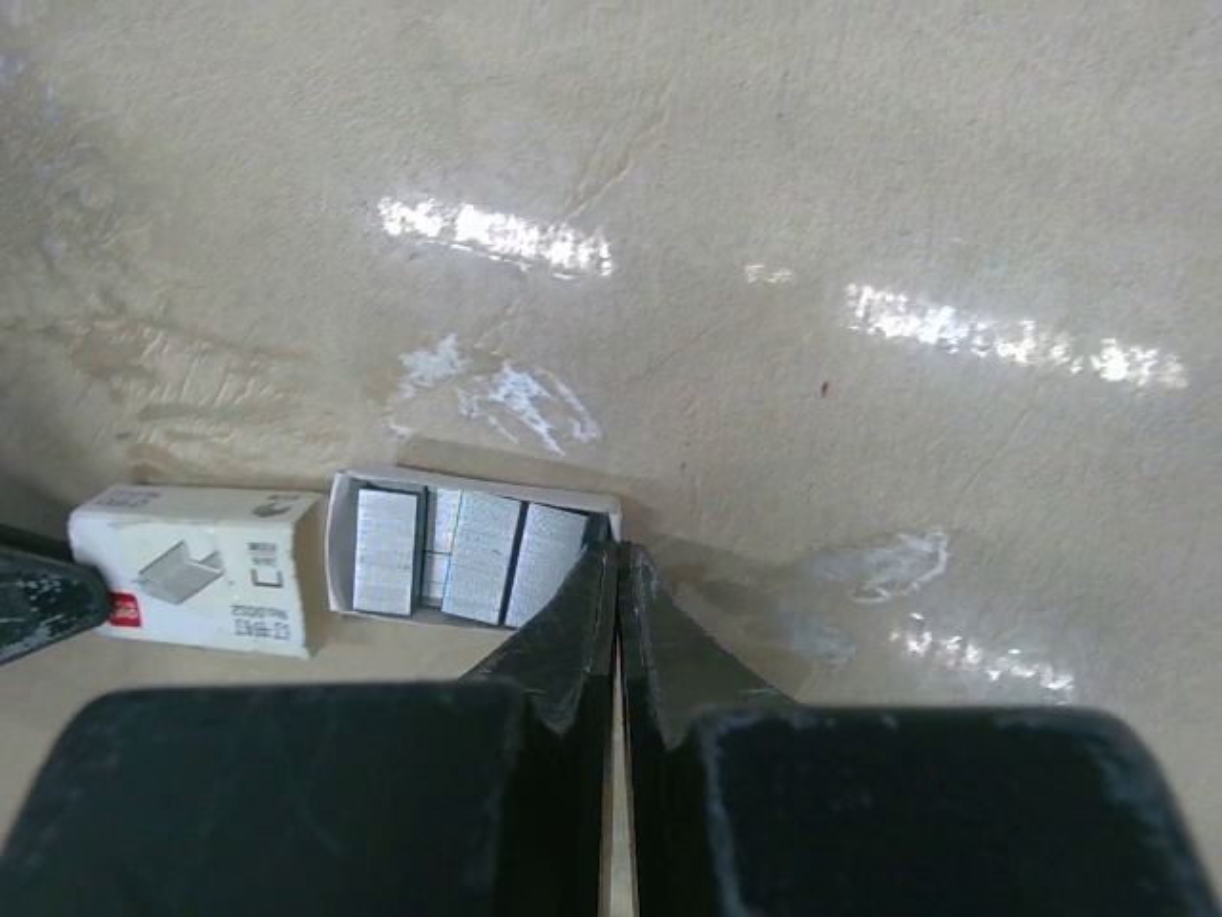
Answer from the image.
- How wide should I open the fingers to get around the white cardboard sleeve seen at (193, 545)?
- 1.4 inches wide.
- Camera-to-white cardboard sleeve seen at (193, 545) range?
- Depth: 6.2 inches.
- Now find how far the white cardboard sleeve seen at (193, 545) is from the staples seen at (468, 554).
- Approximately 2.4 inches.
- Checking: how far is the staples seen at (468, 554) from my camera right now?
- About 6.0 inches from the camera.
